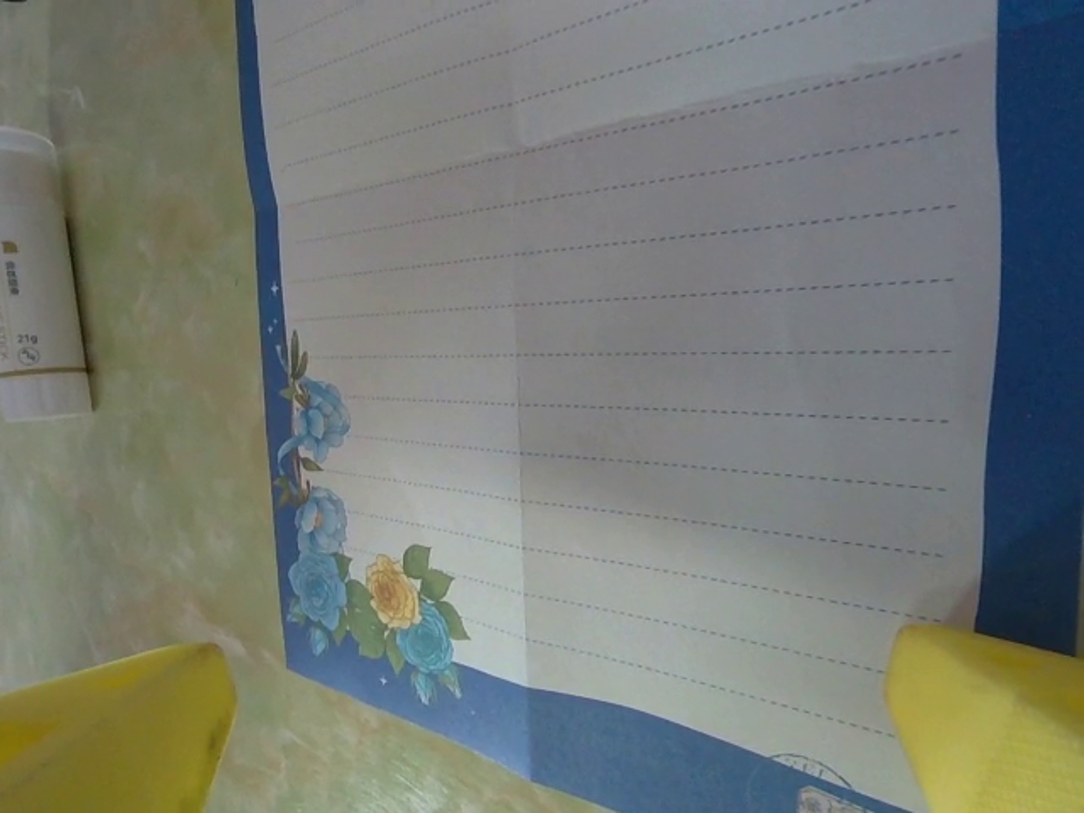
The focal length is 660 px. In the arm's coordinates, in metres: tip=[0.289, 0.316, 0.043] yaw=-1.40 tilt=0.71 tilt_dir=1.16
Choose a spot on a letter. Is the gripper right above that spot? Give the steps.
Letter: pixel (644, 339)
Where the gripper would land: (653, 603)
Gap right in the picture ≈ 0.000 m
Gap up in the picture ≈ 0.047 m
Picture right, in the arm's axes = (cos(yaw), sin(yaw)) = (cos(-1.40), sin(-1.40)) = (0.170, -0.985)
Picture up, in the arm's axes = (-sin(yaw), cos(yaw)) = (0.985, 0.170)
Move = gap right * picture right + gap up * picture up = 0.000 * (0.170, -0.985) + 0.047 * (0.985, 0.170) = (0.046, 0.008) m
Target = tip + move = (0.289, 0.316) + (0.046, 0.008) = (0.335, 0.324) m
Length of the move = sqrt(0.046^2 + 0.008^2) = 0.047 m
Lined up (within 0.02 m)? 0.047 >= 0.02, so no
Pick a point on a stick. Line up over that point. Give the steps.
Stick: pixel (38, 288)
Where the gripper would land: (653, 603)
Gap right in the picture ≈ -0.216 m
Gap up in the picture ≈ 0.073 m
Picture right, in the arm's axes = (cos(yaw), sin(yaw)) = (cos(-1.40), sin(-1.40)) = (0.170, -0.985)
Picture up, in the arm's axes = (-sin(yaw), cos(yaw)) = (0.985, 0.170)
Move = gap right * picture right + gap up * picture up = -0.216 * (0.170, -0.985) + 0.073 * (0.985, 0.170) = (0.035, 0.225) m
Target = tip + move = (0.289, 0.316) + (0.035, 0.225) = (0.324, 0.541) m
Length of the move = sqrt(0.035^2 + 0.225^2) = 0.228 m
Lined up to begin with (within 0.02 m)? 0.228 >= 0.02, so no
